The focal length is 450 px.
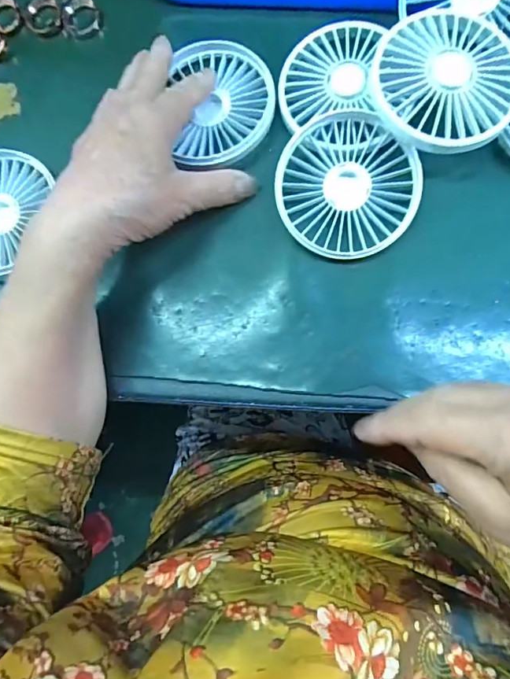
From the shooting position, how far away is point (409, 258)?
290 mm

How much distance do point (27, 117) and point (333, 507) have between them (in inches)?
14.10

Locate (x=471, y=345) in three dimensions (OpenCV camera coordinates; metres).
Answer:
(0.133, 0.004, 0.277)

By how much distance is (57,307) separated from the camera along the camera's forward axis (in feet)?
0.806

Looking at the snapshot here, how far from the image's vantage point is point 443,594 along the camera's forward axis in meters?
0.217

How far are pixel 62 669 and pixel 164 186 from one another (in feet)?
0.781

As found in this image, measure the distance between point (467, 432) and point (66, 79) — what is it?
0.368 meters

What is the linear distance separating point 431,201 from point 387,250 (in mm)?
39

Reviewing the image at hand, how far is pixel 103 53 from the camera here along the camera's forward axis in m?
0.362

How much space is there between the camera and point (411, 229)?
0.290 m

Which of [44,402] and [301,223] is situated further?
[301,223]

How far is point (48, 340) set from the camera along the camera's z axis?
0.246 meters

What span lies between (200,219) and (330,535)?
22.8cm

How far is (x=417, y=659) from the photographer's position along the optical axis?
189mm

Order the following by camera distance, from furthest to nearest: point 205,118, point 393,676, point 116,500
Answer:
1. point 116,500
2. point 205,118
3. point 393,676

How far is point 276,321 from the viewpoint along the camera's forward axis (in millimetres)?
295

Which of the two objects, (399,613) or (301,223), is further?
(301,223)

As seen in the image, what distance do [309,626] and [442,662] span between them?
6.8cm

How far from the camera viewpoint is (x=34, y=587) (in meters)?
0.227

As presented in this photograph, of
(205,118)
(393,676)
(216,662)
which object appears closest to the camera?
(216,662)

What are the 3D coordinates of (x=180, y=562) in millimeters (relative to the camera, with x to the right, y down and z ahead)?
(-38, 115, 224)

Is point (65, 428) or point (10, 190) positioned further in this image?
point (10, 190)

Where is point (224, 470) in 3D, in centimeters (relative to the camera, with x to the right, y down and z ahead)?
(-3.0, 13.1, 44.0)
